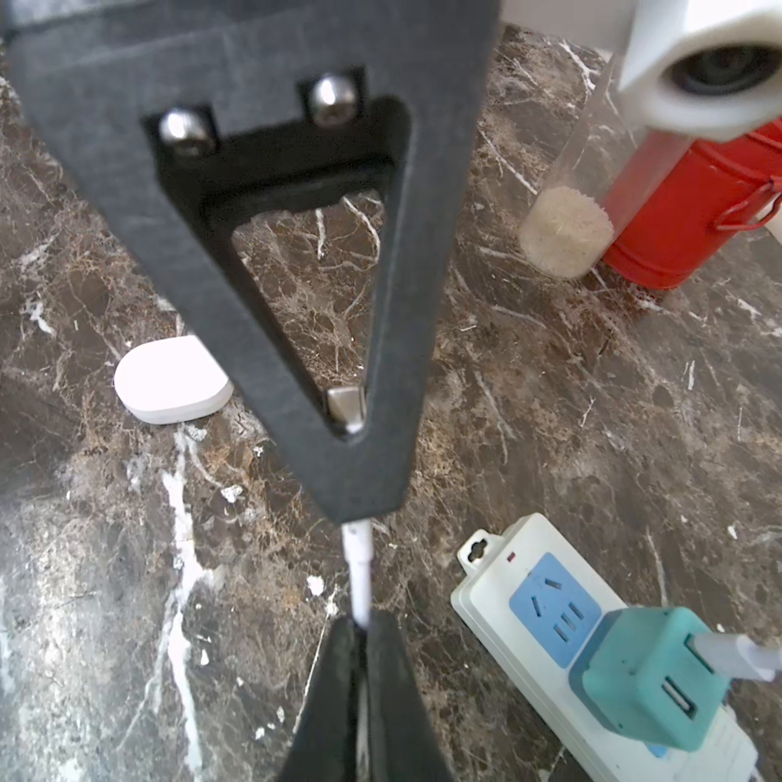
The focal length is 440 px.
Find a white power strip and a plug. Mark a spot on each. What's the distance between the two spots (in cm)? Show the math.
White power strip: at (515, 650), depth ≈ 19.5 cm
Plug: at (653, 693), depth ≈ 15.1 cm
Difference in the image plane ≈ 3.5 cm
Depth difference = 19.5 - 15.1 = 4.4 cm
Total distance = √(difference in the image plane² + depth difference²) = √(3.5² + 4.4²) = 5.6 cm
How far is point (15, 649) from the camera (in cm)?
19.3
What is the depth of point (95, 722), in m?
0.186
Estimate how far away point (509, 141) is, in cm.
41.0
